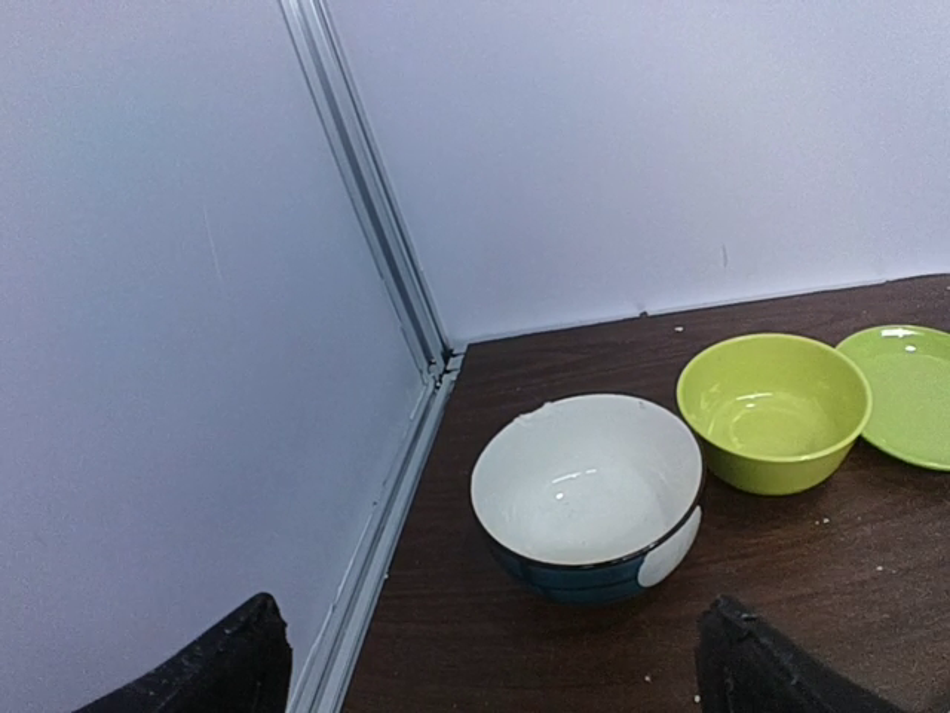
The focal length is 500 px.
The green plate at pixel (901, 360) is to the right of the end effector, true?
yes
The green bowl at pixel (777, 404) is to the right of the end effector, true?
yes
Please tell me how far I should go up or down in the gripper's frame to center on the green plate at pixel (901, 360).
down by 0.022 metres
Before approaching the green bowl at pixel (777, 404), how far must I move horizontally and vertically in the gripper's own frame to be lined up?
right by 0.182 metres, then down by 0.049 metres
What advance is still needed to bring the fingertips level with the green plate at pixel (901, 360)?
0.201 metres
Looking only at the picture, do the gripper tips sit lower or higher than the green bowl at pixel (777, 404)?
lower
